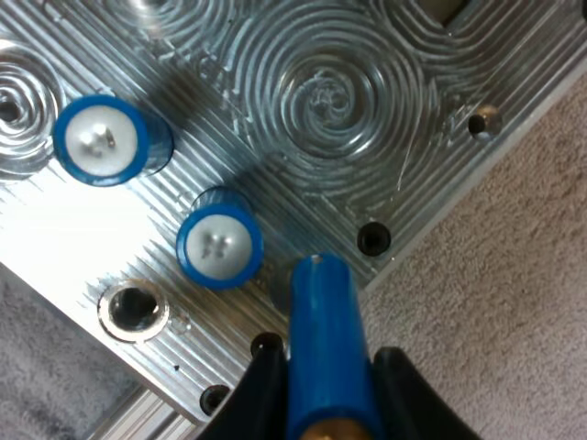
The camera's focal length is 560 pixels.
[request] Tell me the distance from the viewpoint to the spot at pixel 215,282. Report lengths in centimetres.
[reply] about 11.5 centimetres
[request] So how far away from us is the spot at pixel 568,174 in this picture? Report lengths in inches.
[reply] about 9.1 inches
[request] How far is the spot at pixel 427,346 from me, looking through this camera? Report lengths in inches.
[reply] about 9.3 inches
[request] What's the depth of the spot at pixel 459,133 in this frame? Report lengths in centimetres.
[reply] about 16.4 centimetres
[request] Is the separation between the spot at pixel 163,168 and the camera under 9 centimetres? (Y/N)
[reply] N
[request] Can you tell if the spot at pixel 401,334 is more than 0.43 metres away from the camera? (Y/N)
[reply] N
